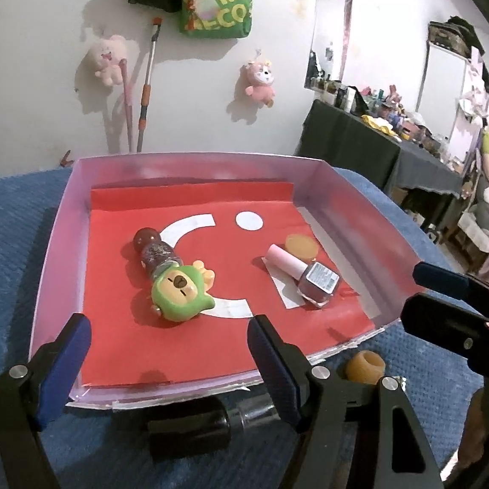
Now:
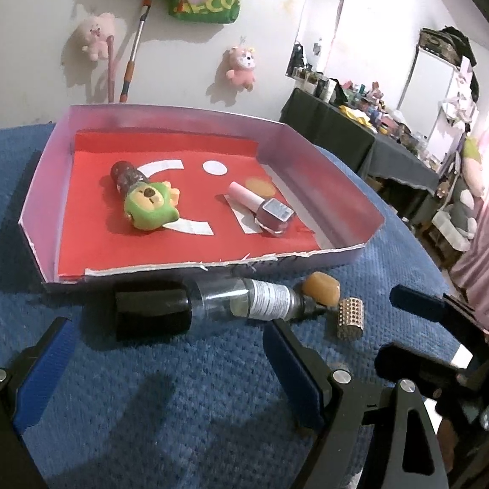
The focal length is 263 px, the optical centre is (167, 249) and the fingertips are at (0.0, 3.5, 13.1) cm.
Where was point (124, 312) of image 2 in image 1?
[157, 434]
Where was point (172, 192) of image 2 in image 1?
[205, 276]
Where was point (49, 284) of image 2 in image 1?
[72, 406]
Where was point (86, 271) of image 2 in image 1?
[113, 405]
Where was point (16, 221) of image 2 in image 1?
[30, 309]
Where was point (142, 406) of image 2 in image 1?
out of view
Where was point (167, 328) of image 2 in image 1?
[204, 447]
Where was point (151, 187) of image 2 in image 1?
[181, 273]
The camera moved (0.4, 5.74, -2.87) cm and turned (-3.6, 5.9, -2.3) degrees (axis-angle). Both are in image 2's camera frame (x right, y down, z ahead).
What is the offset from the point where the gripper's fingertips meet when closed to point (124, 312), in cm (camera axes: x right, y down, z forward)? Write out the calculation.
In image 1: (157, 434)
Lens distortion: too large to triangulate
Depth ≈ 14.0 cm
Right of the camera = (x − centre x) × depth ÷ focal length = (124 − 167) × 14.0 ÷ 263 = -2.3 cm
Down from the camera = (y − centre y) × depth ÷ focal length = (312 − 249) × 14.0 ÷ 263 = 3.4 cm
Offset = (right, down, depth) − fingertips = (-2.3, 3.4, 14.0) − (0.0, 3.5, 13.1) = (-2.3, -0.1, 0.9) cm
Between the fingers? maybe
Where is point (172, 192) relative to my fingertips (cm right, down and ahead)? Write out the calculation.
In image 1: (205, 276)
Lens distortion: small
With the camera's turn undone = (205, 276) rotated by (3.6, -5.9, 2.3) degrees = (177, 260)
Shift in y = 260 − 192 = 68 px
Pixels from centre = 260 − 249 = 11 px
Depth = (focal length × move down − pixels from centre × move ahead) ÷ shift = (263 × 5.74 − 11 × (-2.87)) ÷ 68 = (1509.62 − (-31.57)) ÷ 68 = 1541.19 ÷ 68 = 22.7 cm
Right of the camera = (x − centre x) × depth ÷ focal length = (172 − 167) × 22.7 ÷ 263 = 0.4 cm
Down from the camera = (y − centre y) × depth ÷ focal length = (192 − 249) × 22.7 ÷ 263 = -4.9 cm
Offset = (right, down, depth) − fingertips = (0.4, -4.9, 22.7) − (0.0, 3.5, 13.1) = (0.4, -8.4, 9.6) cm
Between the fingers? no
